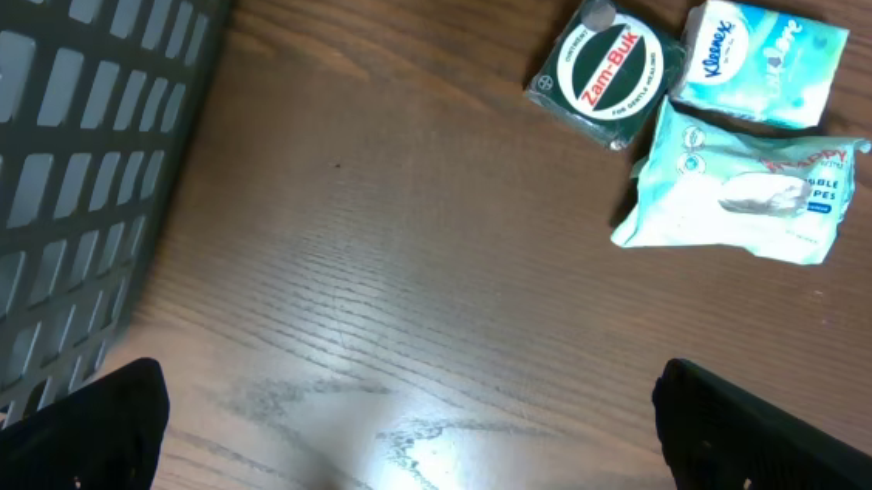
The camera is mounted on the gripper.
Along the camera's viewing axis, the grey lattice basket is 15 cm out.
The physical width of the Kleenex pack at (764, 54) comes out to 7 cm.
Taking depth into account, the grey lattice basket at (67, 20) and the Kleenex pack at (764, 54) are 31 cm apart.
